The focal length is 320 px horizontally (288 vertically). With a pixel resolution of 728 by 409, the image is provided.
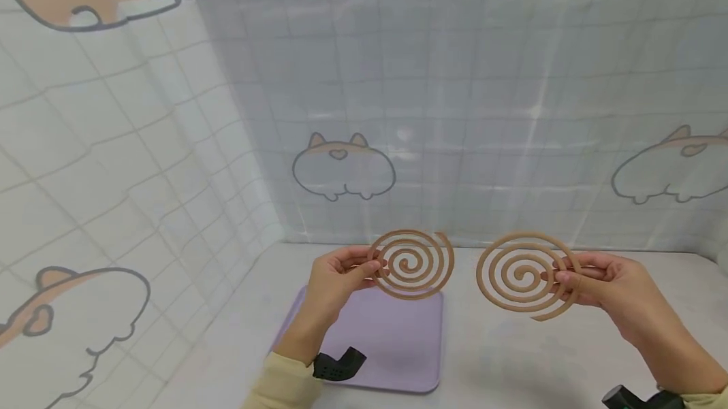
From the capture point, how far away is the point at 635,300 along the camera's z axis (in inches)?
10.14

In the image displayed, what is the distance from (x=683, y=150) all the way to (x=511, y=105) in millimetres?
306

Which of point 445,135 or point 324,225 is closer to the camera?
point 445,135

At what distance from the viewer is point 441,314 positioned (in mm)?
565

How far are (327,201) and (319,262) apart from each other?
333 mm

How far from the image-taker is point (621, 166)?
1.692ft

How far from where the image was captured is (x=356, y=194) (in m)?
0.69

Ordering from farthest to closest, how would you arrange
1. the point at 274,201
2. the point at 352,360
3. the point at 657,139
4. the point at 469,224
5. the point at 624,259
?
the point at 274,201
the point at 469,224
the point at 657,139
the point at 352,360
the point at 624,259

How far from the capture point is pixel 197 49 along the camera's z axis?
0.53 metres

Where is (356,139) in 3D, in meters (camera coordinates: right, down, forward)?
(-0.013, -0.130, 0.592)

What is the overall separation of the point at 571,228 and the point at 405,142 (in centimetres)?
40.1

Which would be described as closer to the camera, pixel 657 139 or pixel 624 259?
pixel 624 259

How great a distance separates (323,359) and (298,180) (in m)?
0.42

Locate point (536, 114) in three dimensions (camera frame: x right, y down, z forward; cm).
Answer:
(27.9, -16.3, 49.1)

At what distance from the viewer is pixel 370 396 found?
1.519 feet

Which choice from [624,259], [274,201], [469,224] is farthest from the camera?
[274,201]

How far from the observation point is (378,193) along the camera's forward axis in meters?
0.68

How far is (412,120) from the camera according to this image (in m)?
0.55

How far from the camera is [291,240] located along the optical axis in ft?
2.75

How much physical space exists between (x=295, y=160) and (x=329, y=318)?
38.7 cm

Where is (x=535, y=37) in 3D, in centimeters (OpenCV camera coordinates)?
(23.9, -25.8, 42.7)

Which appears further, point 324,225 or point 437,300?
point 324,225

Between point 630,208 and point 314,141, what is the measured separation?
2.062 ft
